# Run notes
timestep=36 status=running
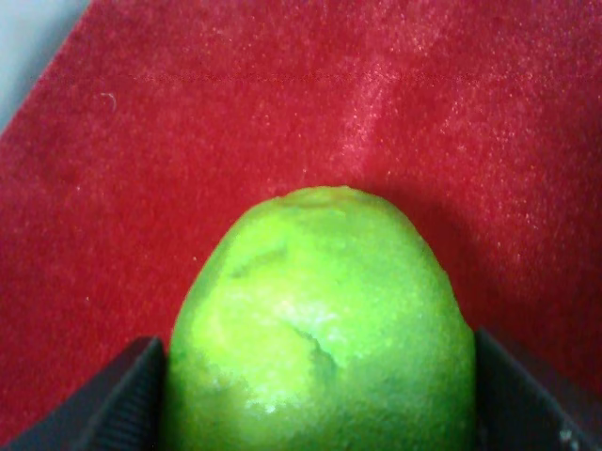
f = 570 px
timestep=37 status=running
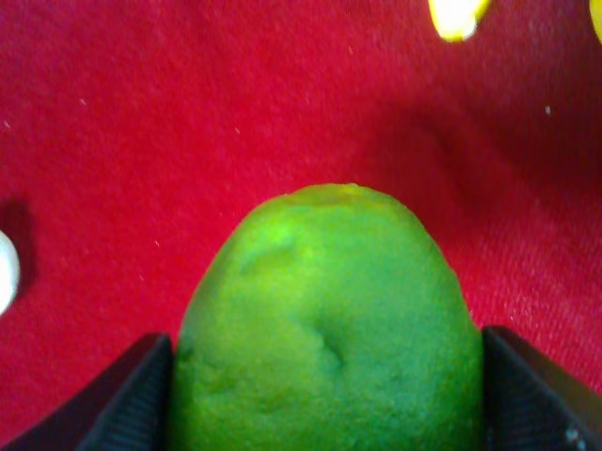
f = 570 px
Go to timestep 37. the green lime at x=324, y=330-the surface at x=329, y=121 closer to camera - the green lime at x=324, y=330
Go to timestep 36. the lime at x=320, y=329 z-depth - 9.3 centimetres
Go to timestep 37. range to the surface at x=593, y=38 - 23.9 centimetres
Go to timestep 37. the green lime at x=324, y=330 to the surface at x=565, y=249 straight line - 18.4 centimetres
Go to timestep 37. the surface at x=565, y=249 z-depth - 24.4 centimetres
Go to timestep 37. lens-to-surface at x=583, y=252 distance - 24.3 centimetres
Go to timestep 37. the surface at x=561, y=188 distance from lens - 24.3 centimetres
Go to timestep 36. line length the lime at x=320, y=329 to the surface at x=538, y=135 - 9.9 centimetres
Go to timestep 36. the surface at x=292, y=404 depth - 8.8 centimetres
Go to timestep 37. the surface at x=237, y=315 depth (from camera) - 9.8 centimetres
